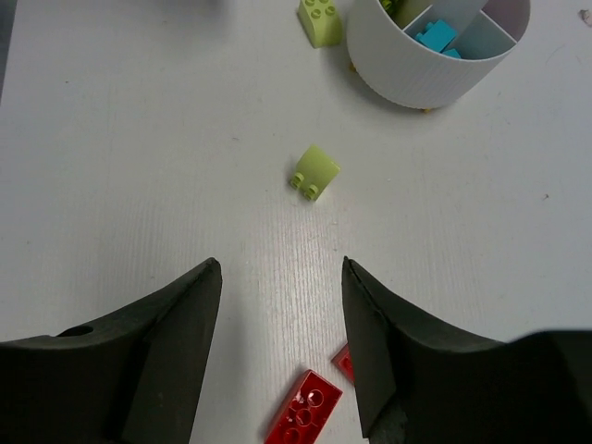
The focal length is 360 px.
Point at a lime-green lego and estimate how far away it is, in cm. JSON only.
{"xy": [317, 168], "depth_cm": 30.1}
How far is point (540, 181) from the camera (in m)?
0.384
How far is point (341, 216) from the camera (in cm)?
33.8
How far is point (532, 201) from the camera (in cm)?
37.7
